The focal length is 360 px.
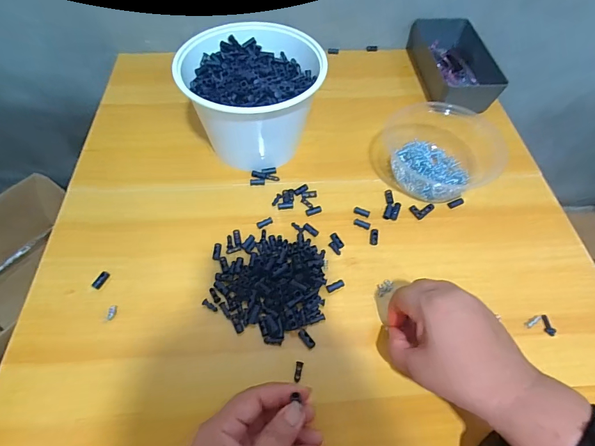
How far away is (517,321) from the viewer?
1.180 ft

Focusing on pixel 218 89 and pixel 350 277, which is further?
pixel 218 89

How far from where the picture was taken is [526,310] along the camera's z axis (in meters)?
0.365

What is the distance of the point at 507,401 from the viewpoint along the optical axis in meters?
0.235

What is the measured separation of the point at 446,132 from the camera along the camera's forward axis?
1.624 feet

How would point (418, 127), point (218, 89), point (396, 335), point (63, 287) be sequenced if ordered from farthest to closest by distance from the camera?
point (418, 127), point (218, 89), point (63, 287), point (396, 335)

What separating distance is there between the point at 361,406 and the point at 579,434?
0.154 meters

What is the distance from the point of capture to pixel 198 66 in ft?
1.432

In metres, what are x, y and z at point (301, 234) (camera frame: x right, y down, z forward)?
(0.004, 0.013, 0.408)

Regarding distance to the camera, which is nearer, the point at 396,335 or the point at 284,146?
the point at 396,335

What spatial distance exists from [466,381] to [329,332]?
0.130 meters

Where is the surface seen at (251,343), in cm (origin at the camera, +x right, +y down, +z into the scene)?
(-4.4, 11.4, 34.3)

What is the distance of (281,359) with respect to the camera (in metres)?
0.332

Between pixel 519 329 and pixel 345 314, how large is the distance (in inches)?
6.72

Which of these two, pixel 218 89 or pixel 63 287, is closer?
pixel 63 287

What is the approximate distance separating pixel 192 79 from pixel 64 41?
12.18 inches

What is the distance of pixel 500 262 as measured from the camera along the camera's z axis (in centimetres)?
39.6

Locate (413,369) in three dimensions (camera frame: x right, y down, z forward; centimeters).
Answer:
(9.0, 11.4, 28.1)

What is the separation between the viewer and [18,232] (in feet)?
2.814

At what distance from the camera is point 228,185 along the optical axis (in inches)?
18.00

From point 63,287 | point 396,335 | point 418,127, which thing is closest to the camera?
point 396,335

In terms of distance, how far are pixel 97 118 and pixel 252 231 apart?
293 millimetres

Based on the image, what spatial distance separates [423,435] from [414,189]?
261 mm
